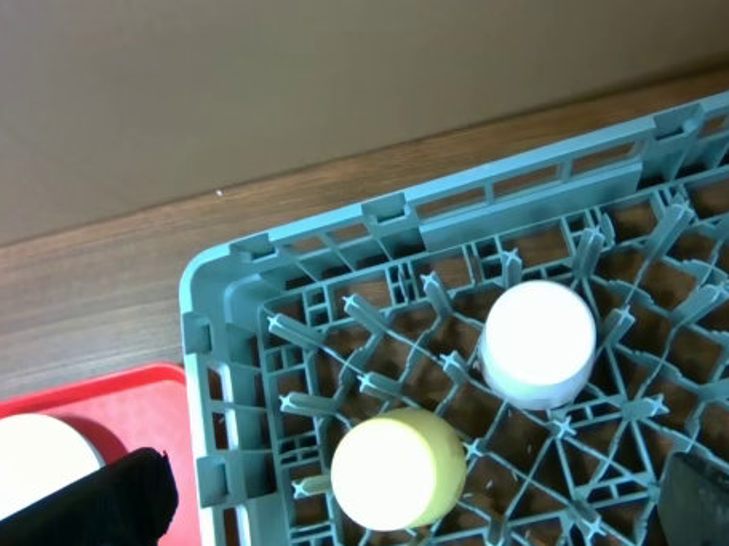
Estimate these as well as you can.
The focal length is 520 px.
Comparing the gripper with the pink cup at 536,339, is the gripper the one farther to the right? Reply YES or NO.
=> NO
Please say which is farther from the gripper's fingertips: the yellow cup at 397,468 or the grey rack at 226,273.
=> grey rack
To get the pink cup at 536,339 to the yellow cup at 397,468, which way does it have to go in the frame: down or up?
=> down
